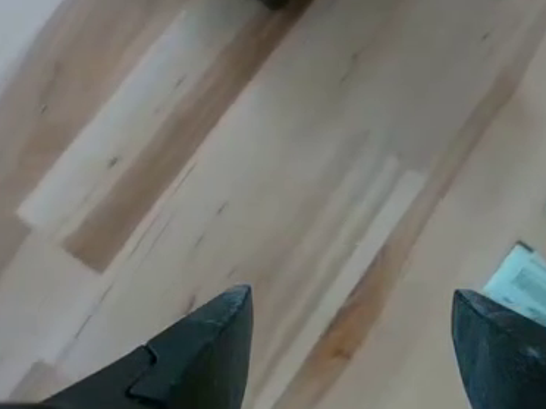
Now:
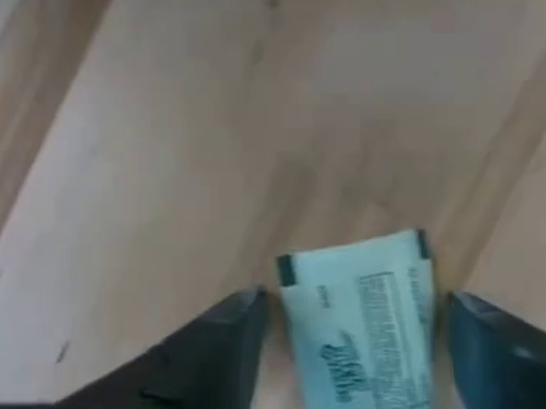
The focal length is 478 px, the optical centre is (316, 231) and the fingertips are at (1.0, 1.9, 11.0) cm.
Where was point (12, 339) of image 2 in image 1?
[193, 197]
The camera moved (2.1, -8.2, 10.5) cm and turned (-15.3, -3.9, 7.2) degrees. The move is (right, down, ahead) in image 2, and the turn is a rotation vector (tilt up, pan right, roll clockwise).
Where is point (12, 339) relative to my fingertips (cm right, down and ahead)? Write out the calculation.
Same point in image 1: (193, 197)
Lens distortion: small
Without the rotation = (193, 197) rotated by (15.3, 3.9, -7.2) degrees = (210, 80)
Parallax in y = 80 - 339 = -259 px
Pixels from centre = 80 - 231 = -151 px
Depth = (focal length × move down - pixels from centre × move ahead) / parallax = (478 × (-8.2) - (-151) × 10.5) / (-259) = (-3919.6 - (-1585.5)) / (-259) = -2334.1 / (-259) = 9.0 cm
Right of the camera = (x - centre x) × depth / focal length = (12 - 316) × 9.0 / 478 = -5.7 cm
Down from the camera = (y - centre y) × depth / focal length = (339 - 231) × 9.0 / 478 = 2.0 cm
From the fingertips = (right, down, depth) - fingertips = (-5.7, 2.0, 9.0) - (1.0, 1.9, 11.0) = (-6.7, 0.1, -2.0) cm
Between the fingers? no
